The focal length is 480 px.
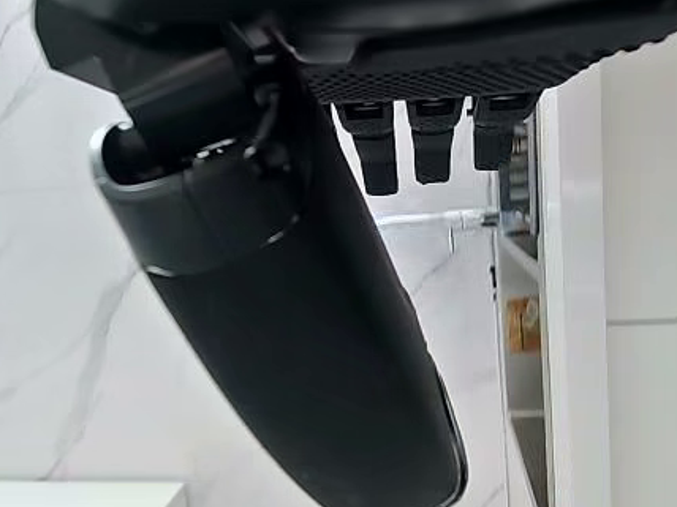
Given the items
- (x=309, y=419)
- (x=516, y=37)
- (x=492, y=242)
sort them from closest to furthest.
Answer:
(x=516, y=37), (x=309, y=419), (x=492, y=242)

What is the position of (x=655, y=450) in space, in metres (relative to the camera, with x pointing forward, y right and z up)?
(0.454, 0.308, -0.192)

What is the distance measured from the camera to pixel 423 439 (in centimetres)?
7.9

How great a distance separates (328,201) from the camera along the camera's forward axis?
6.3cm

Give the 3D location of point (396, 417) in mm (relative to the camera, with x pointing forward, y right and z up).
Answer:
(75, 9, -25)

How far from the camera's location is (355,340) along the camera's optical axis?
0.068 metres

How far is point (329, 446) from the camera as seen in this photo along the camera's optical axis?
0.076 meters

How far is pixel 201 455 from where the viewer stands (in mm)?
1119

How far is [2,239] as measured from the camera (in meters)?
1.118

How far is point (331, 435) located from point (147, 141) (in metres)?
0.050

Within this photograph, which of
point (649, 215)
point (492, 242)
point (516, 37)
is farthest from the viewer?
point (492, 242)

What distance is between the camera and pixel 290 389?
7.1 cm

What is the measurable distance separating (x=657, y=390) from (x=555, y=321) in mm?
135

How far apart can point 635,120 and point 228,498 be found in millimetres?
1101

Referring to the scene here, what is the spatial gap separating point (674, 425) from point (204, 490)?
992 millimetres

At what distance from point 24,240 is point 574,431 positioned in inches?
45.33

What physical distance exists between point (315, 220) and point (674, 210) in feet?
1.568

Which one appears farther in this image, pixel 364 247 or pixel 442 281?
pixel 442 281

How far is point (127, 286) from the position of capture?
108.6cm

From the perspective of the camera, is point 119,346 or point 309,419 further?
point 119,346

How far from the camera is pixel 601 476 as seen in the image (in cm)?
44.4

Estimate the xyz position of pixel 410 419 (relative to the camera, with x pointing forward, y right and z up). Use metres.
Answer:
(0.076, 0.011, -0.026)

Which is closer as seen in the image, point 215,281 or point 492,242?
point 215,281
